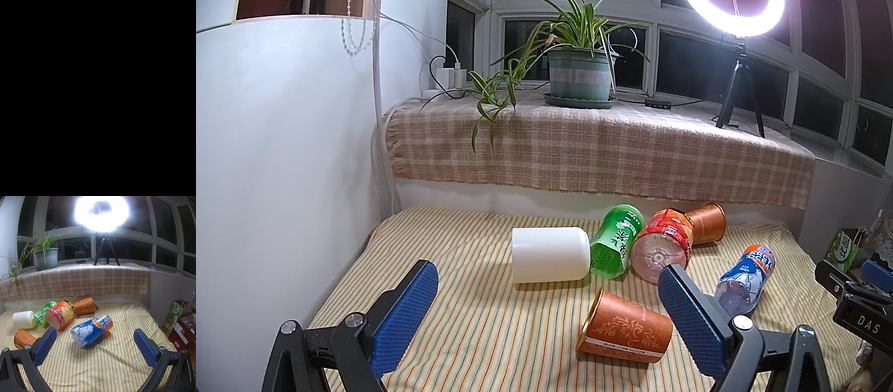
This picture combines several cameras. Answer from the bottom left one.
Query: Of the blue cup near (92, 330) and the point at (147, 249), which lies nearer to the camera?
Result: blue cup near (92, 330)
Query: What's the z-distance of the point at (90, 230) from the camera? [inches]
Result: 36.2
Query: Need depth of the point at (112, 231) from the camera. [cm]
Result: 94.9
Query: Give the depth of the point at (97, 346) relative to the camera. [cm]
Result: 23.6
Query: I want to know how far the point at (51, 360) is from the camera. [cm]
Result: 17.7
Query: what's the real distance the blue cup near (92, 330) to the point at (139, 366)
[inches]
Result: 6.3
